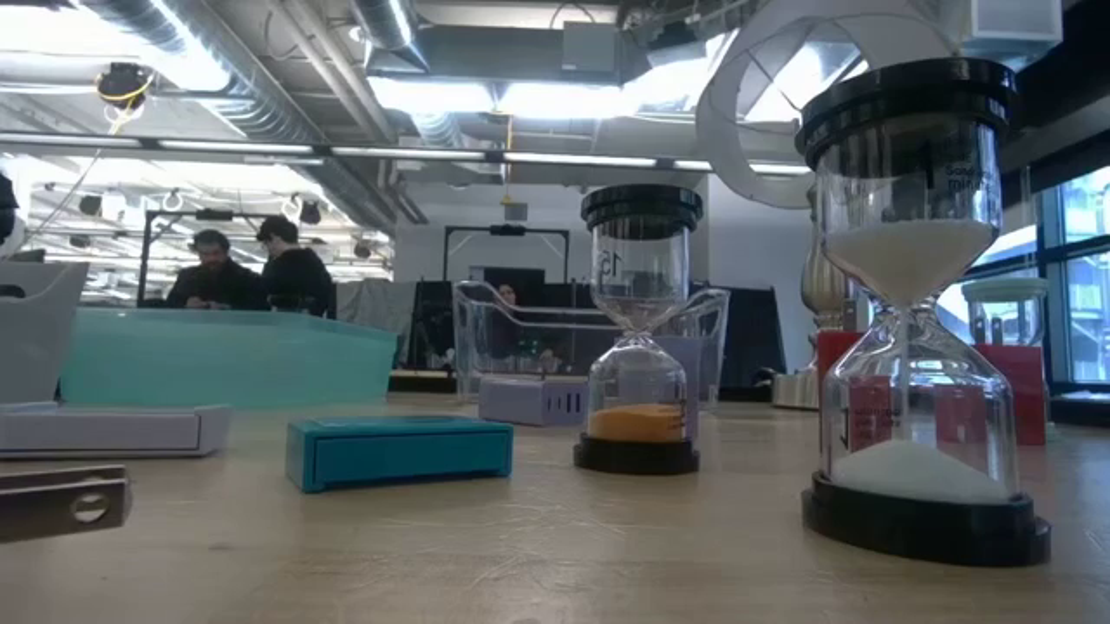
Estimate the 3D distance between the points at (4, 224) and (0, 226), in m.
0.003
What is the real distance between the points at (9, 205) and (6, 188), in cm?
1.4
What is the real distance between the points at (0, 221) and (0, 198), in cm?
1.7
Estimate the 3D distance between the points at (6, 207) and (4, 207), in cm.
0.2
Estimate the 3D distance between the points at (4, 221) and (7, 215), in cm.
0.6
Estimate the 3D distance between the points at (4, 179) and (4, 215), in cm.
2.6
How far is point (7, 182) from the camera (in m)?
0.41
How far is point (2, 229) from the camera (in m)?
0.41
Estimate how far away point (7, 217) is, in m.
0.41
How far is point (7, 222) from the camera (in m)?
0.41
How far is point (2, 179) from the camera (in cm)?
40.6
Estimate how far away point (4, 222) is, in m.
0.41
